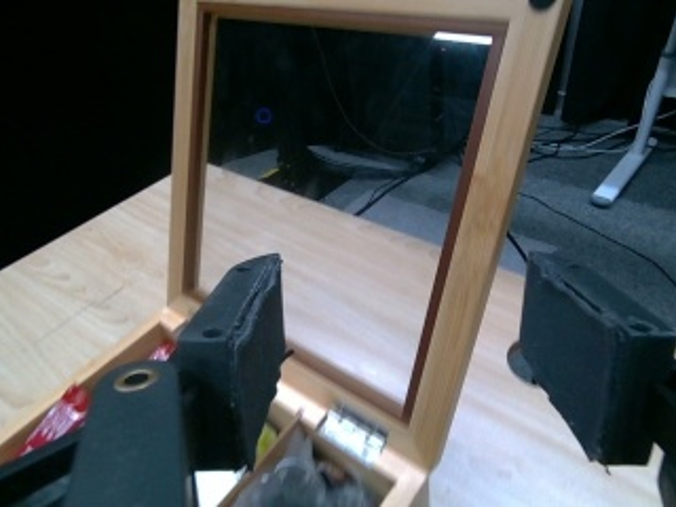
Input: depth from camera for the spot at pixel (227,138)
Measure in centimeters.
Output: 29.6 cm
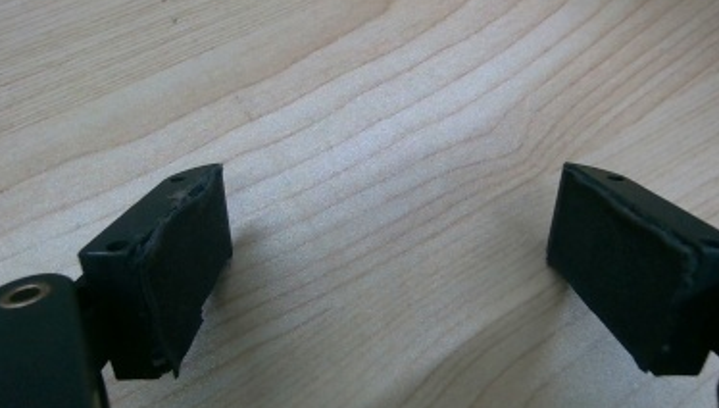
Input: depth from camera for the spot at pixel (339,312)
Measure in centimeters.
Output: 9.4 cm
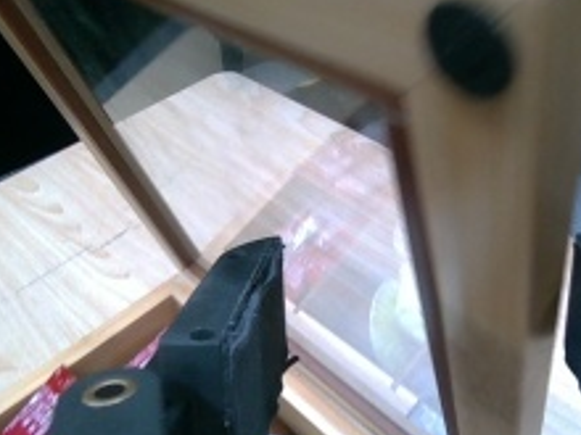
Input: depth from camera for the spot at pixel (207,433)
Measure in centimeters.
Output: 7.3 cm
